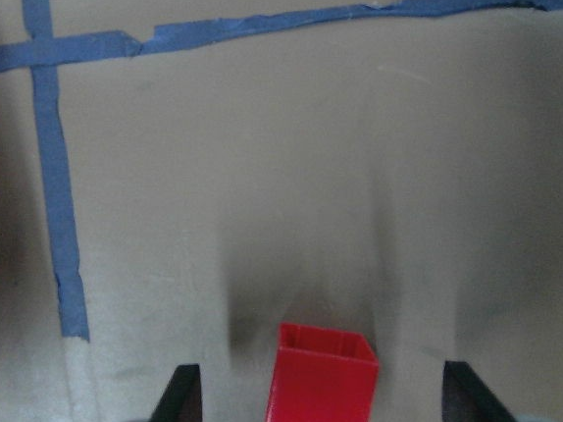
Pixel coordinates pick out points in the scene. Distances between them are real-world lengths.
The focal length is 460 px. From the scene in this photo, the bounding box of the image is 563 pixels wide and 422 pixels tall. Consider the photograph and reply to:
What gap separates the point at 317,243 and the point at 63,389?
0.358 feet

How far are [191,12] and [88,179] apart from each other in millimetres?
71

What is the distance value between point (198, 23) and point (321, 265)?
0.099 metres

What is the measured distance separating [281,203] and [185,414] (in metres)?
0.077

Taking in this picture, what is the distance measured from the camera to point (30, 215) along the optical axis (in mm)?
169

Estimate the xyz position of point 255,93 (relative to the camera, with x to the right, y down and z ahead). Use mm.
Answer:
(-9, -43, 167)

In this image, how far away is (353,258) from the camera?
0.168m

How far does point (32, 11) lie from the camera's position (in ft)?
0.547

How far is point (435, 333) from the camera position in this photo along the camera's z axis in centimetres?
16.8

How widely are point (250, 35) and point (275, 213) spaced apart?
65mm

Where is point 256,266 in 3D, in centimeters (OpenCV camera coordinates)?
(-0.9, 2.0, 16.8)

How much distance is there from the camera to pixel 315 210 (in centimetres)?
16.8

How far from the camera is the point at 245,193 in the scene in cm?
16.8

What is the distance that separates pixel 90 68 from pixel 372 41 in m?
0.103

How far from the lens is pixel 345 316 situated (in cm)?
16.9

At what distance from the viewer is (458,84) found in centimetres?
16.6

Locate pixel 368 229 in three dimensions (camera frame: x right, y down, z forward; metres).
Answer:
(0.032, 0.007, 0.168)

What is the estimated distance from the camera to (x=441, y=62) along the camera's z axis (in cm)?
16.6
